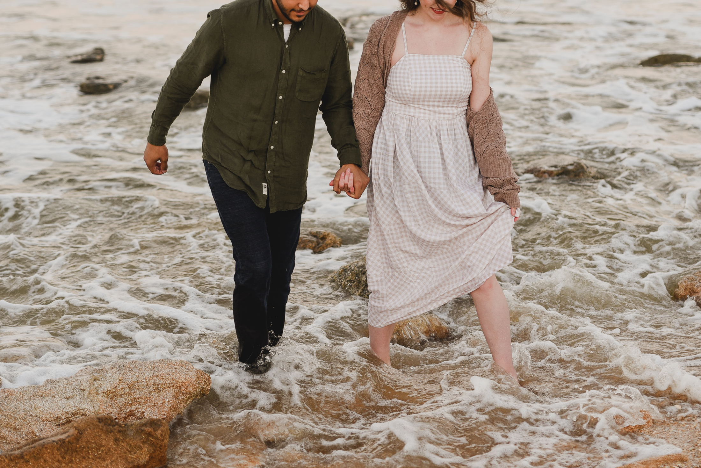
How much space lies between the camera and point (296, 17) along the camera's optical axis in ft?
9.35

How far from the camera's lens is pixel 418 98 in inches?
119

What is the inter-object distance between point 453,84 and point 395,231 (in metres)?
0.75

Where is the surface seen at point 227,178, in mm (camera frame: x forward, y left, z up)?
(2992, 566, 258)

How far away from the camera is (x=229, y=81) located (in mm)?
2957

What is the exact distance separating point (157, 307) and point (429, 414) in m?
2.24

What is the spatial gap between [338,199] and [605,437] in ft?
14.2

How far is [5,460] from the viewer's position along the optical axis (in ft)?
7.91

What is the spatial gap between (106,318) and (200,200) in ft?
8.40

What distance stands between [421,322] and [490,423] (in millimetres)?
1177

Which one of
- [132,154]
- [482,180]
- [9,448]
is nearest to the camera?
[9,448]

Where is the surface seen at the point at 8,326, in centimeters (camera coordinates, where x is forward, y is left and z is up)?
(417, 220, -60)

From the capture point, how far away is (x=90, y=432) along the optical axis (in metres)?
2.54

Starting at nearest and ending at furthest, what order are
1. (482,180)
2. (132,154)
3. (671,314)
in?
(482,180) → (671,314) → (132,154)

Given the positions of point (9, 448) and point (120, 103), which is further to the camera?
point (120, 103)

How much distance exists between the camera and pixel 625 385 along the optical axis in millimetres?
3266

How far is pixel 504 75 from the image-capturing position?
38.7ft

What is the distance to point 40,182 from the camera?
706 cm

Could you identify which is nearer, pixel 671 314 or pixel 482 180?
pixel 482 180

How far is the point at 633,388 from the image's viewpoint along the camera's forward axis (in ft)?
10.5

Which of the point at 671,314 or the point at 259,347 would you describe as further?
the point at 671,314

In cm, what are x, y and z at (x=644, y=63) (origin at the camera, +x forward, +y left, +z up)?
(1229, -558, 323)

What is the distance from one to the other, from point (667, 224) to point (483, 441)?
3.70 meters
